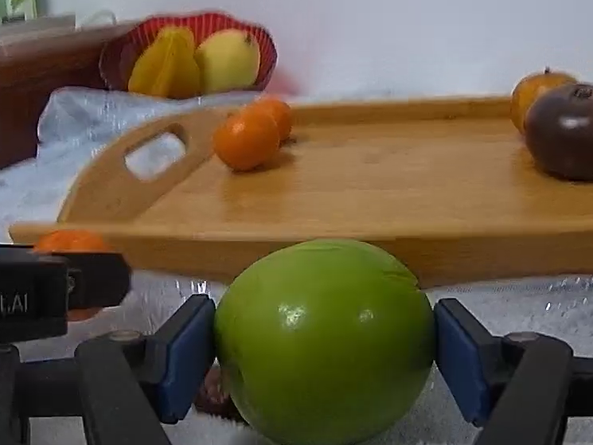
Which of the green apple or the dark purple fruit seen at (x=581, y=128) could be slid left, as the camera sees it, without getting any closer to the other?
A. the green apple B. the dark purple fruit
A
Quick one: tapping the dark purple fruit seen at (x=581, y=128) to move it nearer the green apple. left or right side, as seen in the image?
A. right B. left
A
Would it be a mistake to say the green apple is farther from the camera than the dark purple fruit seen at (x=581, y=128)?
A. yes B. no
A
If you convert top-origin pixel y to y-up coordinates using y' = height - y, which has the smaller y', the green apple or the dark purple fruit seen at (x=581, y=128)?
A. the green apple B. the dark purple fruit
A
